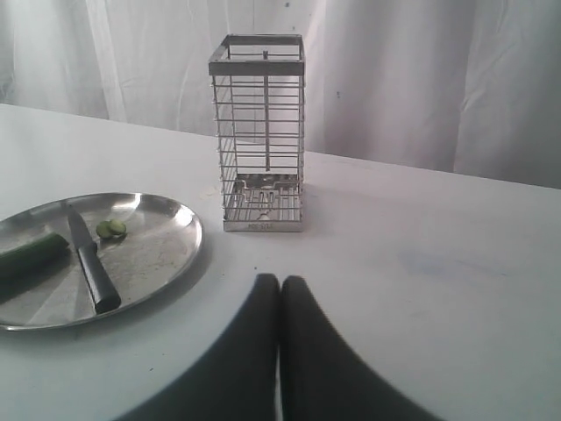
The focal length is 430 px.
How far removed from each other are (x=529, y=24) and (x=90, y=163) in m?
0.726

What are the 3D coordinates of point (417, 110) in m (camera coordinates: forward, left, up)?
(0.749, -0.239, 0.141)

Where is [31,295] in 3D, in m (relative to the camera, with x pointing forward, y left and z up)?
(0.425, 0.241, -0.101)

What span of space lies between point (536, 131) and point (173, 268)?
1.896ft

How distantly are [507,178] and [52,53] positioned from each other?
3.747ft

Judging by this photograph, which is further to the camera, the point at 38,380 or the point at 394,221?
the point at 394,221

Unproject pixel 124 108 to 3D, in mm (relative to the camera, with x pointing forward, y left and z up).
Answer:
(1145, 409, 219)

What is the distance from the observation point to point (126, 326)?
15.61 inches

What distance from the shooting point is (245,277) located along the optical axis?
457 mm

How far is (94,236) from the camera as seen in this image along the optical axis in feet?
1.703

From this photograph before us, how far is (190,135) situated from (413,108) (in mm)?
445

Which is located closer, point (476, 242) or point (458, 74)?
point (476, 242)

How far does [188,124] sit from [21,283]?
68.5 cm

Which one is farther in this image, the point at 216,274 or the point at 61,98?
the point at 61,98

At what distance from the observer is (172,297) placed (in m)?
0.429

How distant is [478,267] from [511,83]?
1.141ft

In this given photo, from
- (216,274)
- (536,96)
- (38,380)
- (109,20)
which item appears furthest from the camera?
(109,20)

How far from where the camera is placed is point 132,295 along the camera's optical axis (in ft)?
1.389

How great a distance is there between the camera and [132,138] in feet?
2.938

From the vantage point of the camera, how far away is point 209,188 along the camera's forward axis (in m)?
0.663

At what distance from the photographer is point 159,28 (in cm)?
98.3

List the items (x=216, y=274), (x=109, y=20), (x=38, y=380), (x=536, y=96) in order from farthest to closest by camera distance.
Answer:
1. (x=109, y=20)
2. (x=536, y=96)
3. (x=216, y=274)
4. (x=38, y=380)

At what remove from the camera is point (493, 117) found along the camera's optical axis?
0.694 metres
